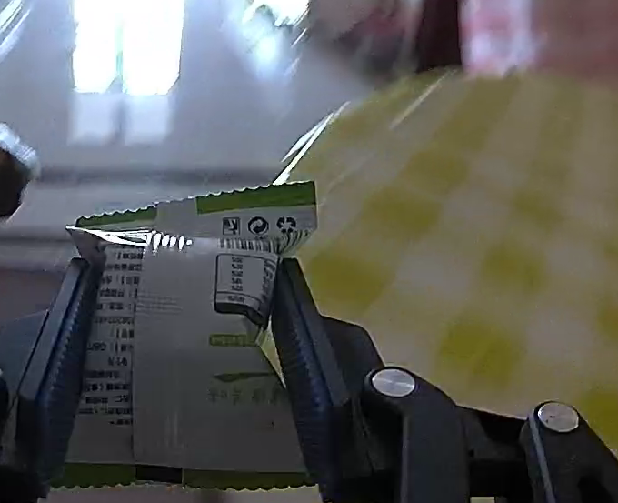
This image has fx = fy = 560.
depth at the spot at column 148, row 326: 106 mm.
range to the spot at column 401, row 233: 479 mm.
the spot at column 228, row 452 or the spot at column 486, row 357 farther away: The spot at column 486, row 357.
